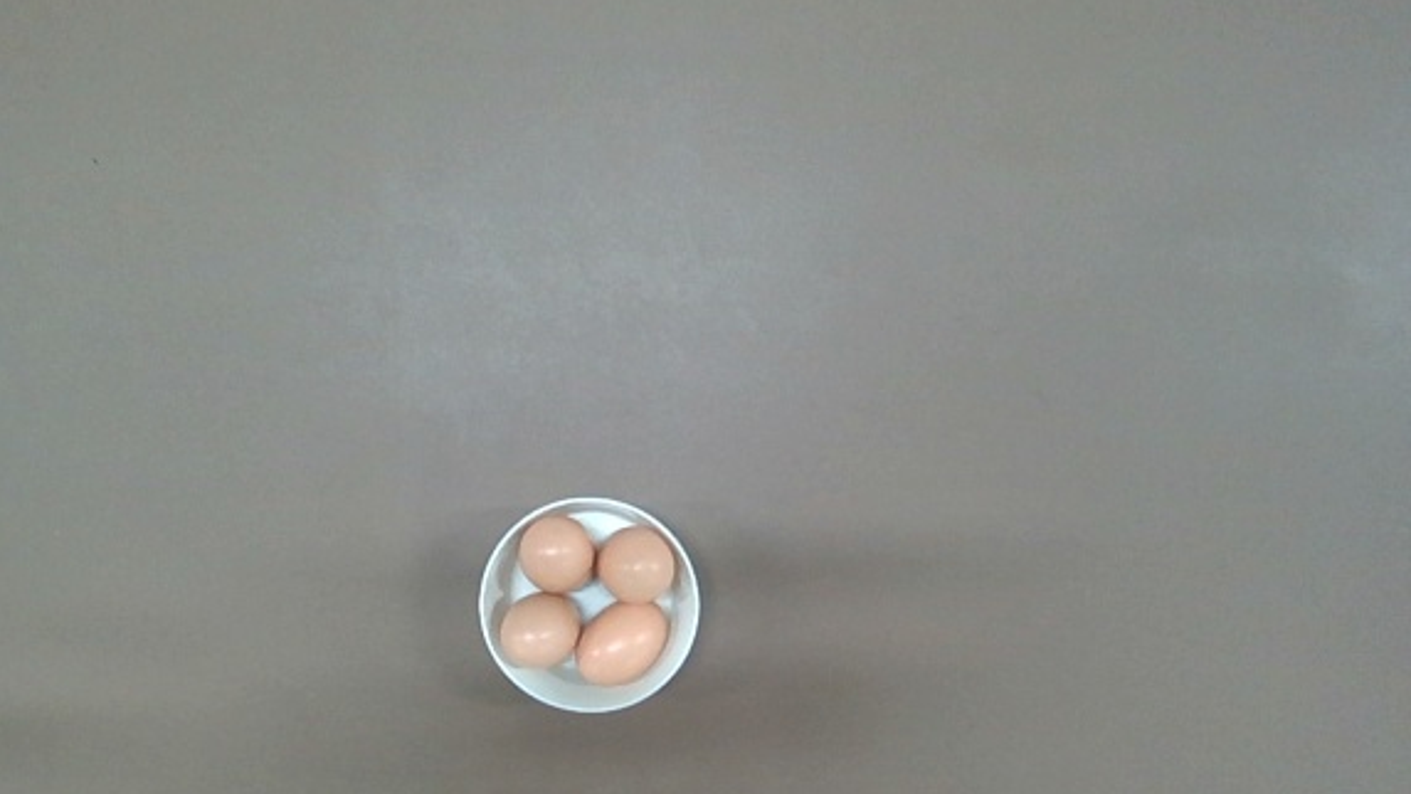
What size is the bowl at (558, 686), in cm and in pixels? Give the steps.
Actual size ≈ 12.1 cm
Opposite edges: (479, 605), (699, 605)
Size in the image = 699 − 479 = 220 px
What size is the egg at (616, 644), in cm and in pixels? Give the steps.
Actual size ≈ 4.8 cm
Opposite edges: (578, 644), (664, 644)
Size in the image = 664 − 578 = 86 px
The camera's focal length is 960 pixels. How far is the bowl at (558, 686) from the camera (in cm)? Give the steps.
Distance = focal length × actual size ÷ size in the image = 960 × 12.1 ÷ 220 = 52.8 cm
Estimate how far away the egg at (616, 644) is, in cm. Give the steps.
Distance = focal length × actual size ÷ size in the image = 960 × 4.8 ÷ 86 = 53.6 cm
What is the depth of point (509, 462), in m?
0.55
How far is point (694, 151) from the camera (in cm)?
53.0
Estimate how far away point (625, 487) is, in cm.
55.5
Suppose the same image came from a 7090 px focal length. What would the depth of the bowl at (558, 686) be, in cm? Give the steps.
Distance = focal length × actual size ÷ size in the image = 7090 × 12.1 ÷ 220 = 389.9 cm
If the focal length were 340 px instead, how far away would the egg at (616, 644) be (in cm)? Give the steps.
Distance = focal length × actual size ÷ size in the image = 340 × 4.8 ÷ 86 = 19.0 cm
